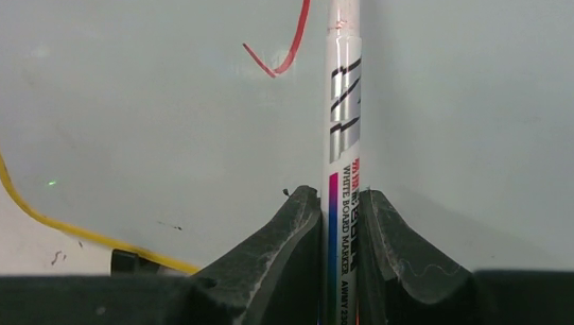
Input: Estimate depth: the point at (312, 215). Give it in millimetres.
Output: 114 mm.
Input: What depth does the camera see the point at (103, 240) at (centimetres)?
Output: 26.8 cm.
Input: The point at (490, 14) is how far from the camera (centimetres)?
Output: 12.6 cm.
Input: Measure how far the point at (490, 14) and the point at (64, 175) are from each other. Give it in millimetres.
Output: 216 mm.
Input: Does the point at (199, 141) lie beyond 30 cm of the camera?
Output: Nope.
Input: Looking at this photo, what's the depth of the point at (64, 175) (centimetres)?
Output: 24.9 cm.
